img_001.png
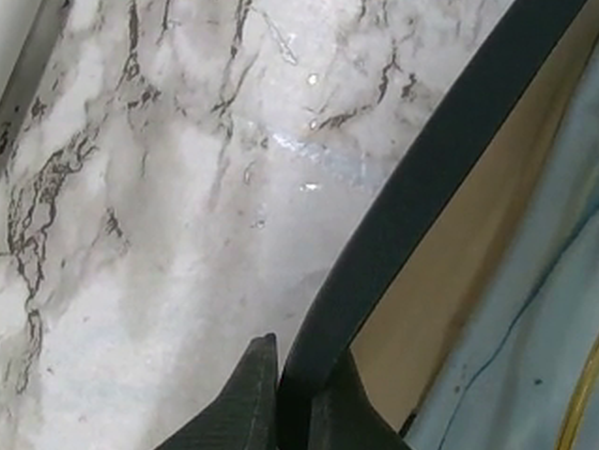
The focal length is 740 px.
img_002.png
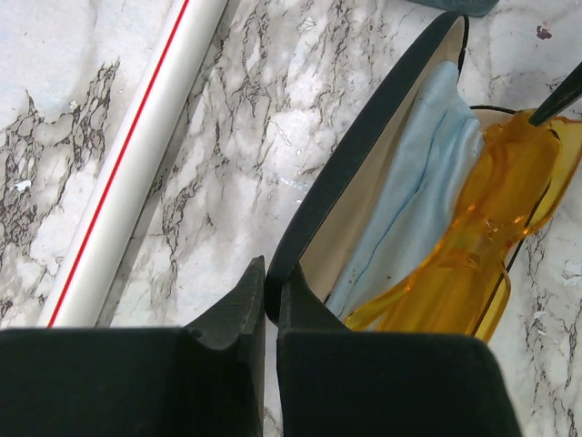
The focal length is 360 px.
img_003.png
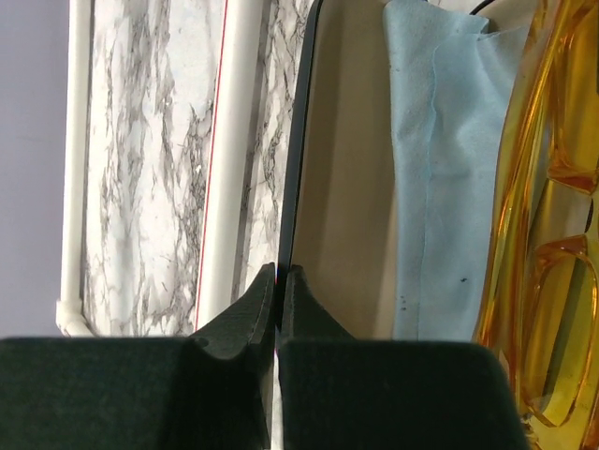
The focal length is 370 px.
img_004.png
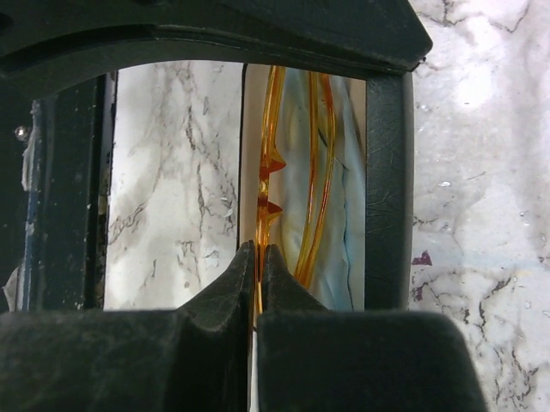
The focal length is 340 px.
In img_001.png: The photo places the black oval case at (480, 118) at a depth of 123 mm.
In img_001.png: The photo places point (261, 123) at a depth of 195 mm.
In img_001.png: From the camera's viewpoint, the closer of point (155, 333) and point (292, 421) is point (292, 421).
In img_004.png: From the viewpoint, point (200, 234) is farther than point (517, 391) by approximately 66 mm.
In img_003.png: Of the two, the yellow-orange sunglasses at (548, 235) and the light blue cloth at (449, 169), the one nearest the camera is the yellow-orange sunglasses.
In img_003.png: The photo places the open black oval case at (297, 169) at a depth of 134 mm.
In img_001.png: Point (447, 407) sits 158 mm from the camera.
